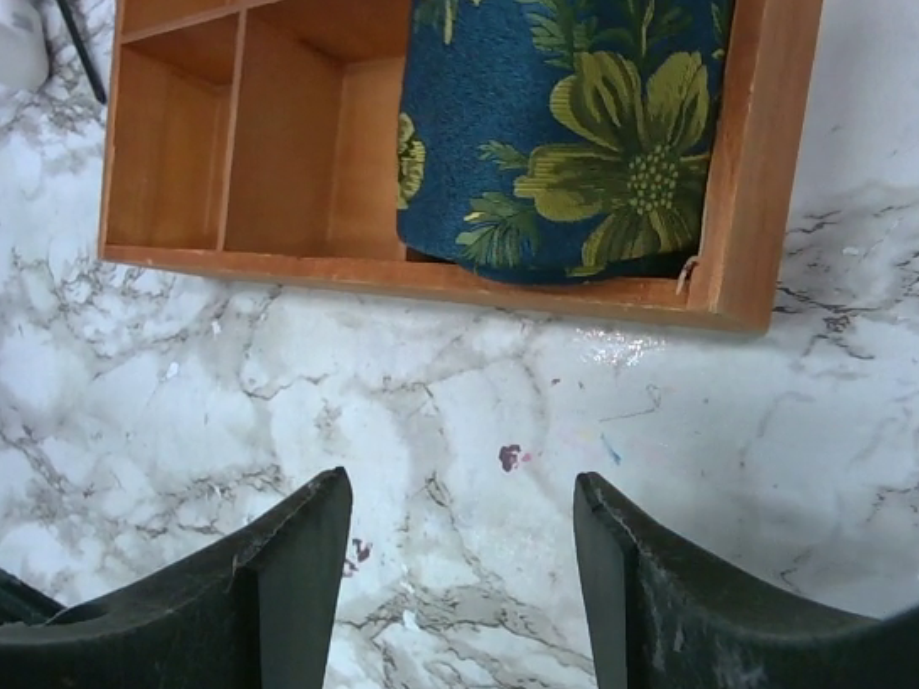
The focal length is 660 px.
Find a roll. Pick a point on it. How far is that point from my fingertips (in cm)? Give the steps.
Where the fingertips would meet: pixel (458, 489), depth ≈ 14.9 cm
Roll: pixel (558, 112), depth ≈ 12.0 cm
Ahead = object depth - fingertip depth = 12.0 - 14.9 = -2.9 cm
Right of the fingertips ≈ 1.9 cm
Down from the fingertips ≈ -7.2 cm
Distance = √(ahead² + right² + down²) = √((-2.9)² + 1.9² + (-7.2)²) = 8.0 cm
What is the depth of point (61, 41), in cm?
40.0
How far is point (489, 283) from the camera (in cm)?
16.4
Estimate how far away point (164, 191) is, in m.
0.29
